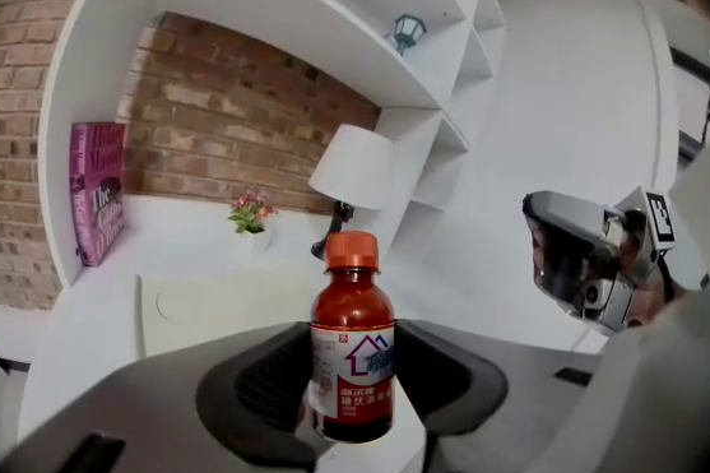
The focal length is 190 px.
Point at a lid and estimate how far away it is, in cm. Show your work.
Location: (352, 249)
Edges: (326, 250), (377, 250)
Span in the image = 377 − 326 = 51 px
Physical span ≈ 3.0 cm
Distance from the camera = focal length × physical span ÷ span in the image = 190 × 3.0 ÷ 51 = 11.2 cm
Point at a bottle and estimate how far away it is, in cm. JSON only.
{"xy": [352, 316], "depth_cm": 9.6}
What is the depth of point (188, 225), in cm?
38.8
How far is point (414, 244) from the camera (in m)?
0.772
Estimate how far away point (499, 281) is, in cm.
56.0
